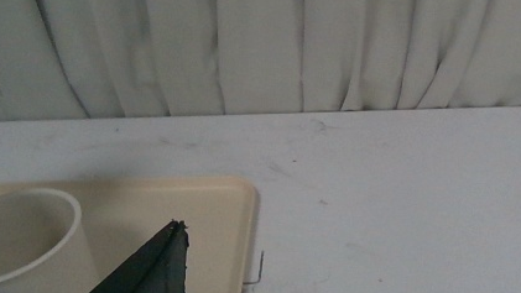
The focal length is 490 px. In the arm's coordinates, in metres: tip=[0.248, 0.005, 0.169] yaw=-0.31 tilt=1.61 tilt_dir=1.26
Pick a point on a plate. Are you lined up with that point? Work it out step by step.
Plate: pixel (210, 233)
Where the gripper would land if lowered straight down: below the image
Gap right in the image ≈ -0.125 m
Gap up in the image ≈ 0.278 m
Image right, in the arm's axes = (cos(yaw), sin(yaw)) = (cos(-0.31), sin(-0.31)) = (0.952, -0.305)
Image up, in the arm's axes = (-sin(yaw), cos(yaw)) = (0.305, 0.952)
Move = gap right × image right + gap up × image up = -0.125 × (0.952, -0.305) + 0.278 × (0.305, 0.952) = (-0.034, 0.303) m
New position = tip + move = (0.248, 0.005) + (-0.034, 0.303) = (0.214, 0.308) m
Length of the move = √((-0.034)² + 0.303²) = 0.305 m
Lined up (within 0.02 m)? 0.305 ≥ 0.02, so no
